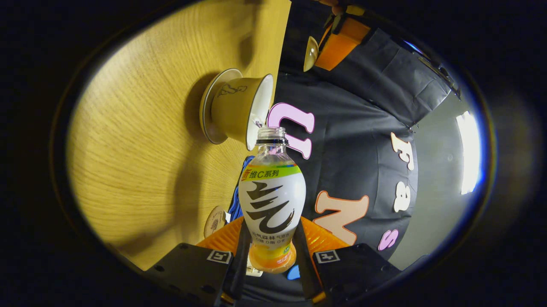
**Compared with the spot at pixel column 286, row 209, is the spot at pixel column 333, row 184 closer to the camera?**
Nope

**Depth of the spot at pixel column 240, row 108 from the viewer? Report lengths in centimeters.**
7.9

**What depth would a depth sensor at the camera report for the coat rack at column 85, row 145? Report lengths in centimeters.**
Not found

